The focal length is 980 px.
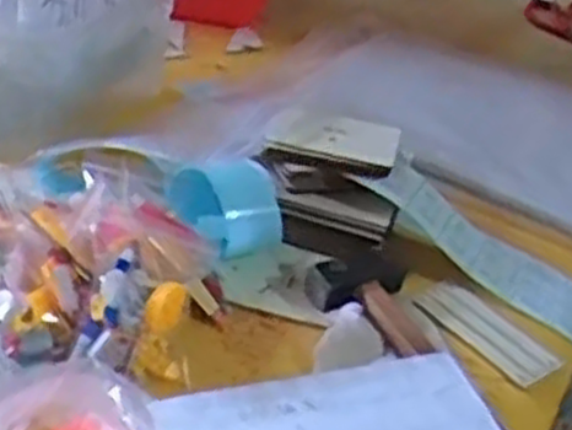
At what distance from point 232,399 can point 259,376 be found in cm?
4.5

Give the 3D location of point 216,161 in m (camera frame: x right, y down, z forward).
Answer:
(-0.049, -0.038, 0.691)

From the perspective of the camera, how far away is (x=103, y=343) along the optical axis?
59.2 cm

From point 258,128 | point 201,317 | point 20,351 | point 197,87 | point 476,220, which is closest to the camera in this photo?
point 20,351

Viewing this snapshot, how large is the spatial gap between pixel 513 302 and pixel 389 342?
4.80 inches

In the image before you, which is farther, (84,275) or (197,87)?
(197,87)

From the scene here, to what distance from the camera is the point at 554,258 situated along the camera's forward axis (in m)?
0.813

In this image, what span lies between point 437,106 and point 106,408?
0.526 m

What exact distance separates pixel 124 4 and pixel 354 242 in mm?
276

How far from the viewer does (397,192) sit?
71.9 cm

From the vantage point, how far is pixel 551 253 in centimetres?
81.2

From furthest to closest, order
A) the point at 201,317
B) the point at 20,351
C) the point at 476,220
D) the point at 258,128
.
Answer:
the point at 476,220 → the point at 258,128 → the point at 201,317 → the point at 20,351

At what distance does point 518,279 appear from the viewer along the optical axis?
29.41 inches

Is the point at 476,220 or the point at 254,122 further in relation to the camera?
the point at 476,220

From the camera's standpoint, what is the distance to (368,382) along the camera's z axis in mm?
608

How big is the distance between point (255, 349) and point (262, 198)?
0.113m

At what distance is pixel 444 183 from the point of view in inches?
33.31

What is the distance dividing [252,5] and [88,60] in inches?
15.30

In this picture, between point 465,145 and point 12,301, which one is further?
point 465,145

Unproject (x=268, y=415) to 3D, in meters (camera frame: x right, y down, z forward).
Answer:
(-0.010, 0.117, 0.574)

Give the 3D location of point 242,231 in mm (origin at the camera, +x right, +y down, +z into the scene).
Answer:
(-30, 12, 685)

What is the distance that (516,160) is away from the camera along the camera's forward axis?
0.914 metres

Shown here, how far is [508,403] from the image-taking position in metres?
0.646
